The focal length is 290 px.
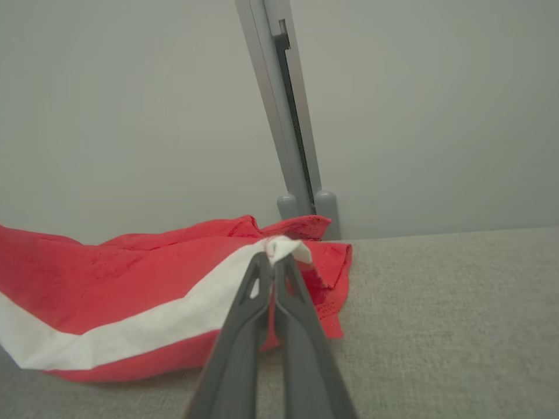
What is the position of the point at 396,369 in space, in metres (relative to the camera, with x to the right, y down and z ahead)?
(0.057, 0.077, 0.135)

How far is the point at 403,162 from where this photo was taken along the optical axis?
0.48 metres

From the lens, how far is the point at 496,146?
438 millimetres

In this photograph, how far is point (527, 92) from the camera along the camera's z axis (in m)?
0.39

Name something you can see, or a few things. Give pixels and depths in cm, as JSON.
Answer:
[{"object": "metal post", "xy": [283, 116], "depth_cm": 48.0}, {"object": "pale wall", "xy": [69, 88], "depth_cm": 51.5}]

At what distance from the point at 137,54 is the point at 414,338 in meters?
0.53

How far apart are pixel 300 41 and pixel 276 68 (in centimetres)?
5.0

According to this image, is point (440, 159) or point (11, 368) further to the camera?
point (440, 159)

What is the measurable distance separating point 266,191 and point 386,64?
11.21 inches

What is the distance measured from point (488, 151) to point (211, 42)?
440mm

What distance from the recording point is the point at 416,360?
0.14 metres

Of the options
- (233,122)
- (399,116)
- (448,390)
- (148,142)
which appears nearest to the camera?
(448,390)

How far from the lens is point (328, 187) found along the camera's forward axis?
53.7cm

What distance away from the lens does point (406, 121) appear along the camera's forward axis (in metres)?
0.44

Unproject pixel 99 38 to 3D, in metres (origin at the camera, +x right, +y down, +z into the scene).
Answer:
(-0.287, -0.273, 0.456)

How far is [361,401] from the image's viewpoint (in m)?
0.13

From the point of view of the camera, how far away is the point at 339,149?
1.611ft

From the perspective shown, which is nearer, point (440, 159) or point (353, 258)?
point (353, 258)
